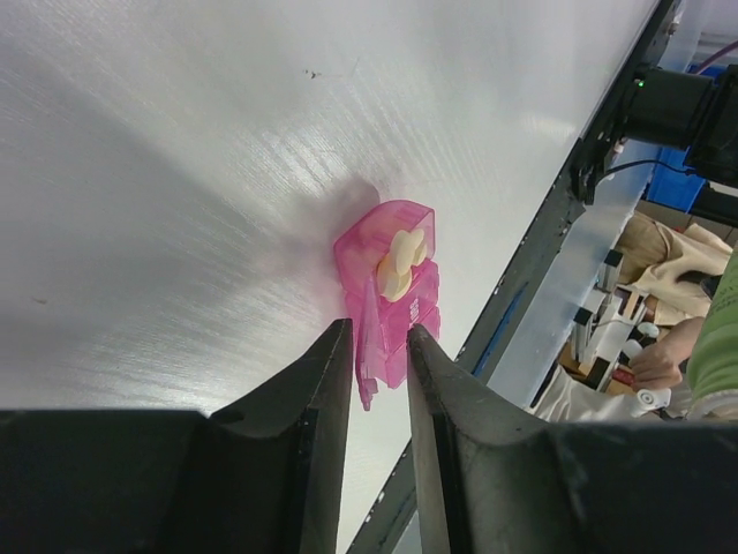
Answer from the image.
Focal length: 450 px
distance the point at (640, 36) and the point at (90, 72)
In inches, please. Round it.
roughly 18 in

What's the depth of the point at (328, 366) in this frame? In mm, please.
roughly 104 mm

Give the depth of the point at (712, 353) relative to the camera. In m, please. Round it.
roughly 0.12 m

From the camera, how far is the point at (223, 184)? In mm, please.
roughly 118 mm

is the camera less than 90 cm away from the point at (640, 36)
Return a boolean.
true

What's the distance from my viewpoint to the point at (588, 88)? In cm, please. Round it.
roughly 34 cm

